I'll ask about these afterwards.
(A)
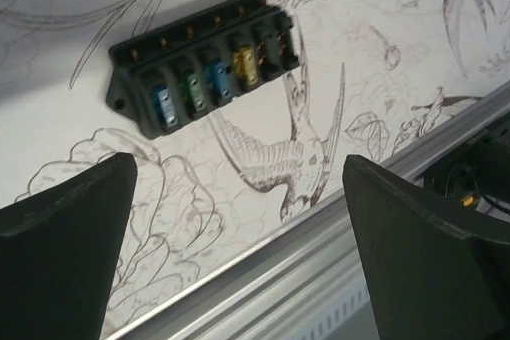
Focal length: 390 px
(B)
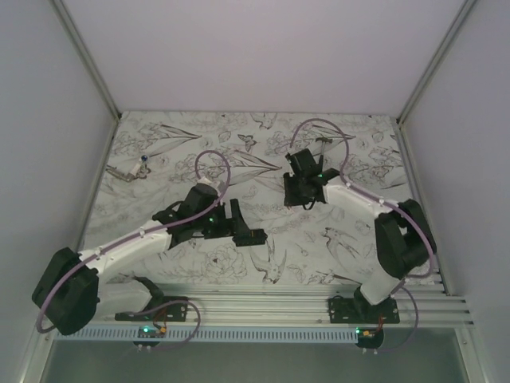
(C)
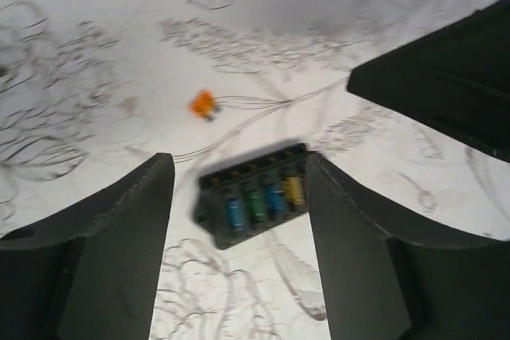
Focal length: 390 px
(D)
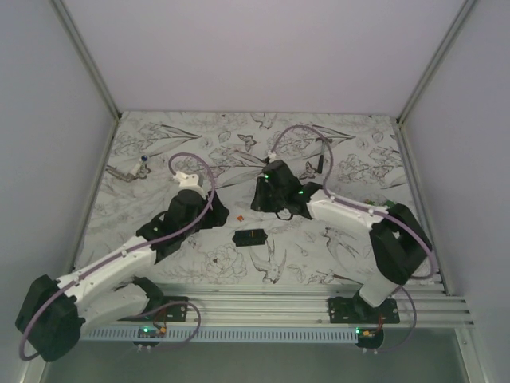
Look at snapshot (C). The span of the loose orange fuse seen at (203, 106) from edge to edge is 1.9 centimeters.
